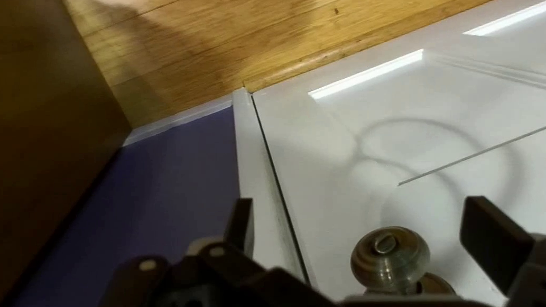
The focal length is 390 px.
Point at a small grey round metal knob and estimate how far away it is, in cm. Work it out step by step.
Location: (391, 253)
Edge pixels: (351, 255), (428, 263)
Apparent span = sqrt((428 - 351)^2 + (263 - 255)^2) = 77 px
Real span ≈ 4.8 cm
Depth = focal length * real span / apparent span = 390 * 4.8 / 77 = 24.3 cm
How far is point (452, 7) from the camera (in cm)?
107.3
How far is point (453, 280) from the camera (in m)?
0.284
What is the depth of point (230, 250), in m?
0.116
